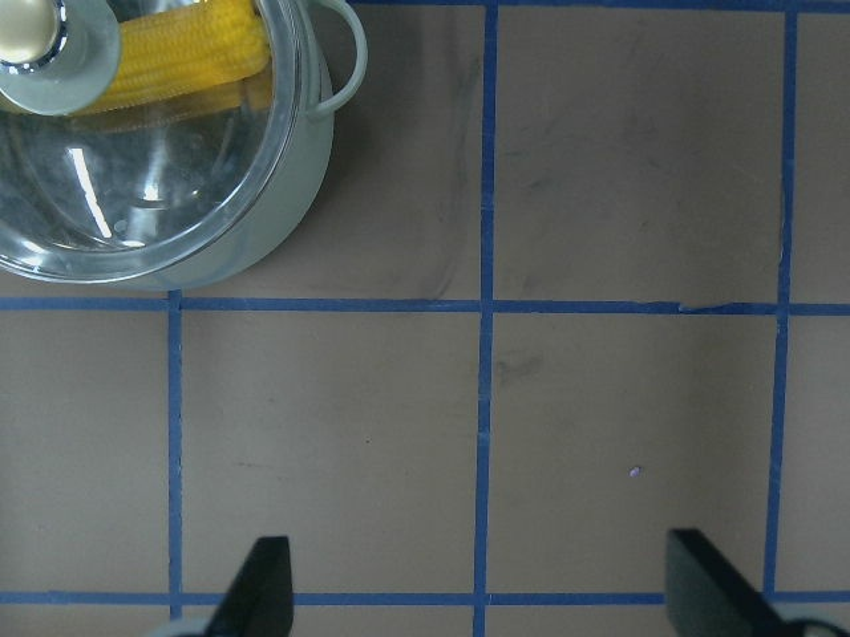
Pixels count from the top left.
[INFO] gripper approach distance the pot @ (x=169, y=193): 28.0 cm
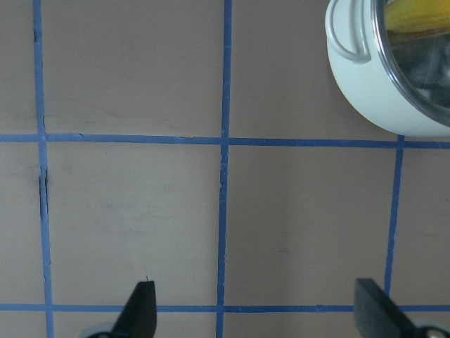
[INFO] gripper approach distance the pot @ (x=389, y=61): 15.4 cm
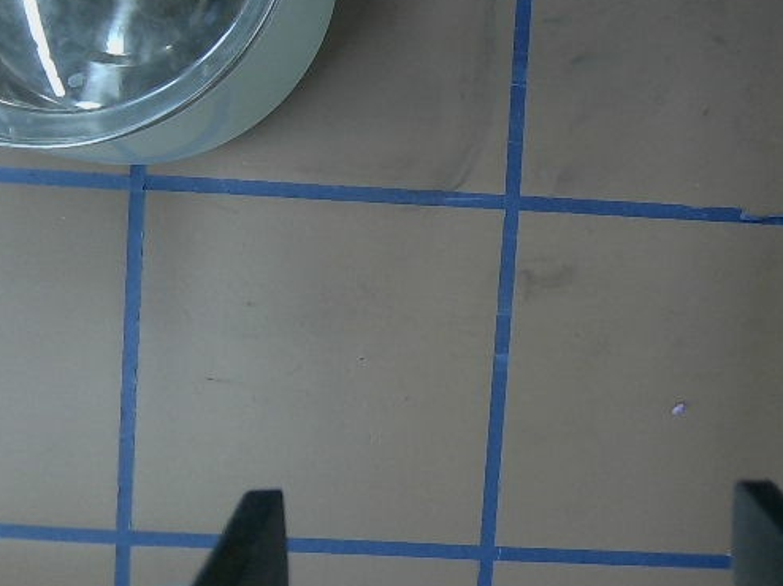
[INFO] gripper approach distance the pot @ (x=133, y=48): 27.7 cm
